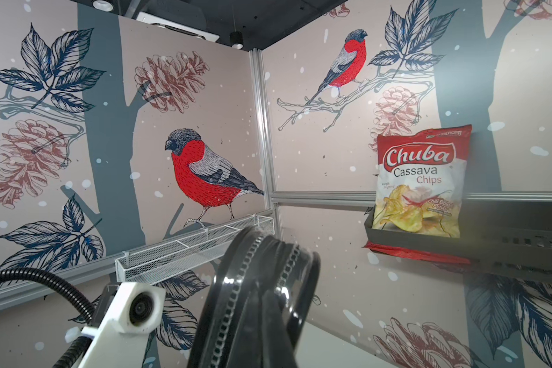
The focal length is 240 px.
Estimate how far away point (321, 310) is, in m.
0.814
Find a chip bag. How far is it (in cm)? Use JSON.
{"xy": [422, 161], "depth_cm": 49.6}
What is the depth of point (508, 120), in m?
0.468
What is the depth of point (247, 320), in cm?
7.6
